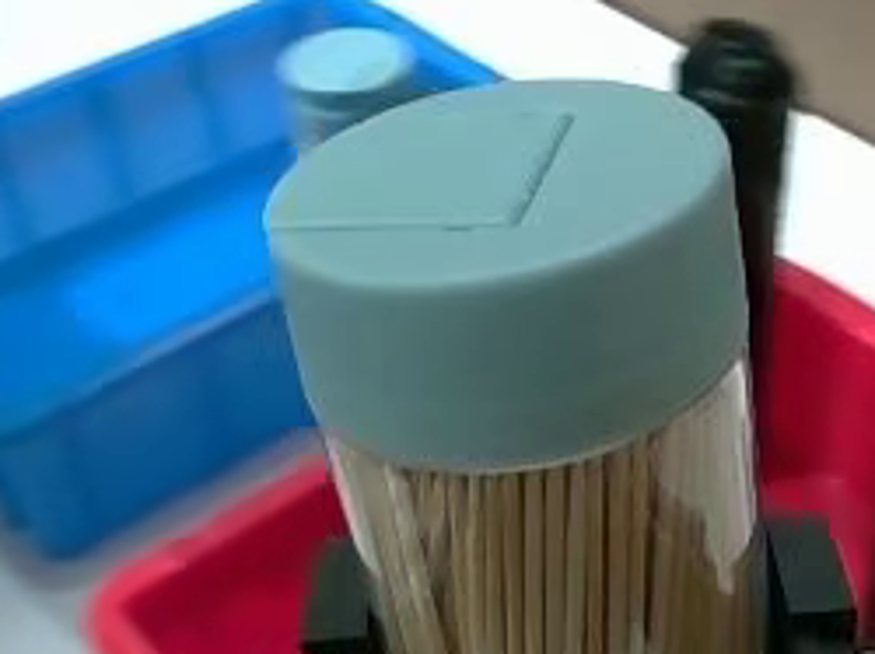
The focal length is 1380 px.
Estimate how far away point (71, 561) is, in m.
0.444
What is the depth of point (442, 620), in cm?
13.5
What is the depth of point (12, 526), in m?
0.456
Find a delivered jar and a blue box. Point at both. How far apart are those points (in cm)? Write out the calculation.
Delivered jar: at (505, 260), depth ≈ 11.7 cm
Blue box: at (54, 253), depth ≈ 56.7 cm
Gap across the image ≈ 20.1 cm
Depth gap = 56.7 − 11.7 = 45.0 cm
Straight-line distance = √(gap across the image² + depth gap²) = √(20.1² + 45.0²) = 49.3 cm
